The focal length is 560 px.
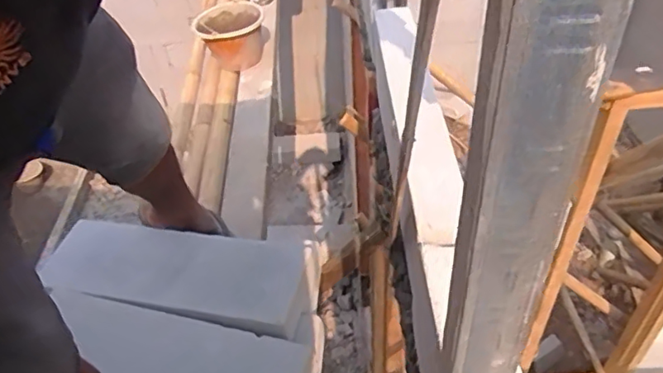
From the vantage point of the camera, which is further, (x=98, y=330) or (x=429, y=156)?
(x=98, y=330)

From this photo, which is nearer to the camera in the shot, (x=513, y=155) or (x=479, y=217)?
(x=513, y=155)

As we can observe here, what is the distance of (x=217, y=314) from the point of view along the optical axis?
107.1cm

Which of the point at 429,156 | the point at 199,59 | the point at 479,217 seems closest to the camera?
the point at 479,217

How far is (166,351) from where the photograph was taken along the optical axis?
38.30 inches

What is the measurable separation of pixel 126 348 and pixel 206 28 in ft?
3.797

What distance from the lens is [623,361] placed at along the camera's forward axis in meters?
1.959

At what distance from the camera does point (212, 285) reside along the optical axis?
1142mm

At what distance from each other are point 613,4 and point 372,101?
1.115m

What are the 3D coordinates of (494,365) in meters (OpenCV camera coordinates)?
(0.085, 0.093, 0.291)

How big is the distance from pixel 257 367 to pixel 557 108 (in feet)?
3.007

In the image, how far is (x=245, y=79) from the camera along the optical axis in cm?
185.2

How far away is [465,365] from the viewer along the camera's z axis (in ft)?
0.954

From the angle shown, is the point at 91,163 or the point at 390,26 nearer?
the point at 91,163

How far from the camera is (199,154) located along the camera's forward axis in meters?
1.714

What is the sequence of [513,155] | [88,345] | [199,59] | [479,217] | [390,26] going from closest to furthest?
[513,155] → [479,217] → [88,345] → [390,26] → [199,59]

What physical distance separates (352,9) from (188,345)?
1408 mm

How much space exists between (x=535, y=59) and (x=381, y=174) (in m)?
0.882

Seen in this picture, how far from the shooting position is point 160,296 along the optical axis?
1069 mm

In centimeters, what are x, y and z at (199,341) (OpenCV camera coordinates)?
(-23.7, 27.9, 100.9)

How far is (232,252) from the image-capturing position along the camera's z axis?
48.83 inches

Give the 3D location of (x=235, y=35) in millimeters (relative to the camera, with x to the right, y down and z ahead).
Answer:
(-317, -499, 1838)
